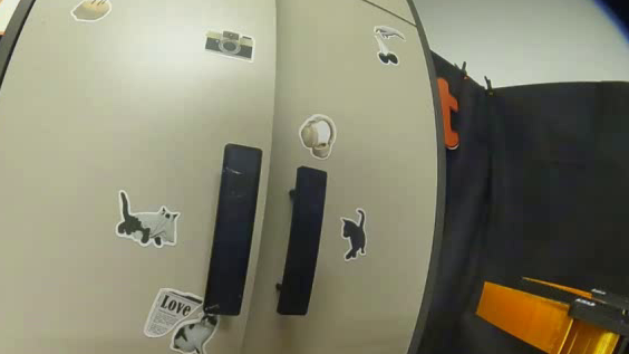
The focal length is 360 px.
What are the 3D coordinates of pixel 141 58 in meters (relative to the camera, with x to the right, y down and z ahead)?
(-0.131, -0.120, 0.263)

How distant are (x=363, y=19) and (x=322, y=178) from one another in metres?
0.258

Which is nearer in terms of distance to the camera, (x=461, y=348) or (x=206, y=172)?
(x=206, y=172)

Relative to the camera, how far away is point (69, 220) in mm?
214

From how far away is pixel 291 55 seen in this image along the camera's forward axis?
344mm

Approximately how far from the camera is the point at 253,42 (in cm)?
31.5

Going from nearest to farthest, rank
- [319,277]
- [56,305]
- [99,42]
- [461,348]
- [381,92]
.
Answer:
[56,305]
[99,42]
[319,277]
[381,92]
[461,348]

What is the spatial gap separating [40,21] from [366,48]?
34.1 cm

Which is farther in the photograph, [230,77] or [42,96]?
[230,77]

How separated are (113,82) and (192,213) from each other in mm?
140

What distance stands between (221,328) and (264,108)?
212 mm

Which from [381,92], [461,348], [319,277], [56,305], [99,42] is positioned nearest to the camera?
[56,305]

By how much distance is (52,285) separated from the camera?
198 millimetres

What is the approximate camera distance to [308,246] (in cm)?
30.5

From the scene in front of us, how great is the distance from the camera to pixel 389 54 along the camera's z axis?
0.429m

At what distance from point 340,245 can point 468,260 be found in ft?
2.620

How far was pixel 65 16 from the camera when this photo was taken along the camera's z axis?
24.0cm

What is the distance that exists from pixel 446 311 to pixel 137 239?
971 mm

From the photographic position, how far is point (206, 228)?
0.863 feet

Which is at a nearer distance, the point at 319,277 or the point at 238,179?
the point at 238,179

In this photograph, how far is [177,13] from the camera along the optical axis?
11.28 inches

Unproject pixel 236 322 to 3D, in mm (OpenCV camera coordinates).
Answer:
(-58, 132, 261)

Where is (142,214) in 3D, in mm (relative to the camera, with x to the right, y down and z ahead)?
(-127, 30, 241)
